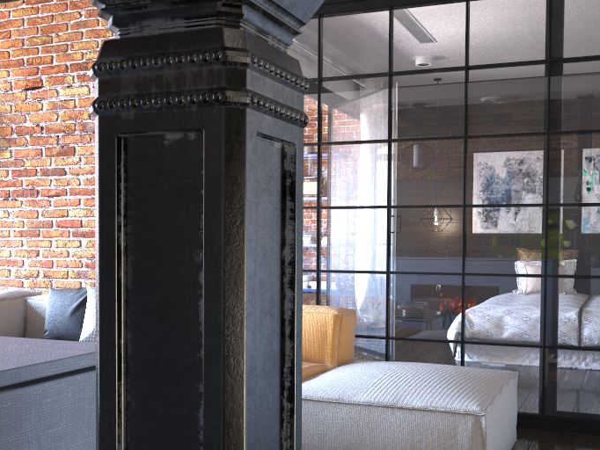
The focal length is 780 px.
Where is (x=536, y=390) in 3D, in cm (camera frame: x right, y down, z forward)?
(126, 88, 412)

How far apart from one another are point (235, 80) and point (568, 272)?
3.74m

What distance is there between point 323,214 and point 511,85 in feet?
4.14

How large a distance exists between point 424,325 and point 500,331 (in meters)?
0.42

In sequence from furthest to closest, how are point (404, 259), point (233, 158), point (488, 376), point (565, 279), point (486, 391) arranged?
point (404, 259), point (565, 279), point (488, 376), point (486, 391), point (233, 158)

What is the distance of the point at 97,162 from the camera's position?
0.69m

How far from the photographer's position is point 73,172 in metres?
5.05

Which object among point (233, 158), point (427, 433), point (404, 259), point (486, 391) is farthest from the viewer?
point (404, 259)

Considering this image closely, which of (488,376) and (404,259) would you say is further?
(404,259)

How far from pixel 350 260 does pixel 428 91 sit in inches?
41.1

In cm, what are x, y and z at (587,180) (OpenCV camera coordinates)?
(148, -23, 405)

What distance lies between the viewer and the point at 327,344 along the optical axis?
3970 mm

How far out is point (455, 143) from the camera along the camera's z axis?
14.2ft

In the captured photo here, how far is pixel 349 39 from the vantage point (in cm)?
457

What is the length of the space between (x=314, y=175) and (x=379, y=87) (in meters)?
0.63

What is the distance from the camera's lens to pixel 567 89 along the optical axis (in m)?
4.10

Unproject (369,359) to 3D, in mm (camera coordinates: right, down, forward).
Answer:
(400, 781, 4474)

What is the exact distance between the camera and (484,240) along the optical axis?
4.24m

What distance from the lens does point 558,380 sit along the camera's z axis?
4.08 metres

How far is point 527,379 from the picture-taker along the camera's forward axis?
413 cm

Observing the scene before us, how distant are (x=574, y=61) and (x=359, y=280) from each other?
1642 millimetres

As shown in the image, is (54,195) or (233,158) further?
(54,195)

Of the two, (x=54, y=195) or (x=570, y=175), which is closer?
(x=570, y=175)
